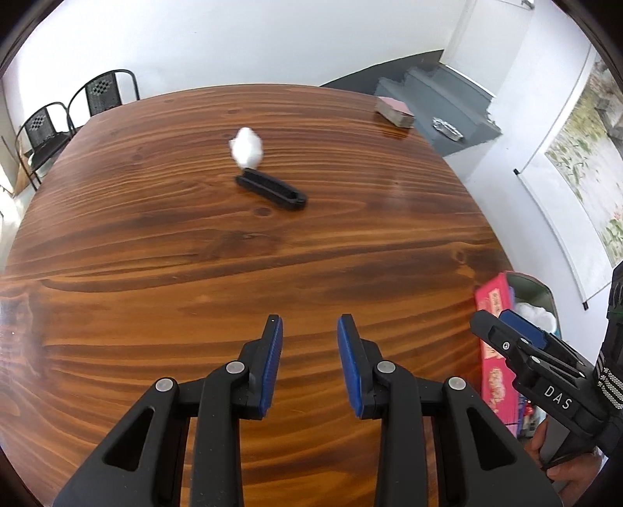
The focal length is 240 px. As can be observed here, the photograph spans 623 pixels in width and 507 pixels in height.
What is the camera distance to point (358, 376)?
0.074 m

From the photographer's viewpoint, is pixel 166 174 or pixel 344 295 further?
pixel 166 174

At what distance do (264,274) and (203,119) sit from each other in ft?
1.255

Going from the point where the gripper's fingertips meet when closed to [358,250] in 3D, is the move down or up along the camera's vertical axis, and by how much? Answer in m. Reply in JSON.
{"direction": "up", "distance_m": 0.046}

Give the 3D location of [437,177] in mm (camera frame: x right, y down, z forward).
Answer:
(268, -170, 418)

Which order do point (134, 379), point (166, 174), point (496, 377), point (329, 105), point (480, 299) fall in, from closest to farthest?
point (134, 379)
point (496, 377)
point (480, 299)
point (166, 174)
point (329, 105)

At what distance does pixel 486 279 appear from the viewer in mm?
301

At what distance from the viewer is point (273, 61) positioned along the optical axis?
1.273 meters

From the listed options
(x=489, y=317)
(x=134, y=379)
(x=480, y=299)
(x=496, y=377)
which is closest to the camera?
(x=489, y=317)

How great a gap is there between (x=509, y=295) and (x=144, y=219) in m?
0.474

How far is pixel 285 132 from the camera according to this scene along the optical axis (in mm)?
400

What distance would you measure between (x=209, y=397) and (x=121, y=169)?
0.428m

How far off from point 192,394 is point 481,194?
1.620m

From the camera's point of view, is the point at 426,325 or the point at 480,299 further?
the point at 480,299

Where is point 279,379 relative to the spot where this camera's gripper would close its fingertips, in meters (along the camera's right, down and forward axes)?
(-0.025, 0.072, 0.065)

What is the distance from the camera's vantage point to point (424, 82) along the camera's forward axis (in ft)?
4.024

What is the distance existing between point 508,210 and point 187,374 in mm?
1496

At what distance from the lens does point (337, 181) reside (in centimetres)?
34.4

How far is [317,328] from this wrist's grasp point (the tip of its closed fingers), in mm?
101

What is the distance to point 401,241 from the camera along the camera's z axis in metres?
0.304

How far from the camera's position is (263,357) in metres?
0.081

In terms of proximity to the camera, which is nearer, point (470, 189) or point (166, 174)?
point (166, 174)

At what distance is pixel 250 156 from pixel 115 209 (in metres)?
0.215

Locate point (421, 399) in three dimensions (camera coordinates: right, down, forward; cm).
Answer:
(3.8, 4.7, 6.4)

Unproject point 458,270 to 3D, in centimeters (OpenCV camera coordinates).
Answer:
(21.9, 1.5, 29.7)

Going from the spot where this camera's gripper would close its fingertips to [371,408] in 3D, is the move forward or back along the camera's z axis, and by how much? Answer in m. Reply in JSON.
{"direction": "back", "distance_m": 0.066}

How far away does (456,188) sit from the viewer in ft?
1.356
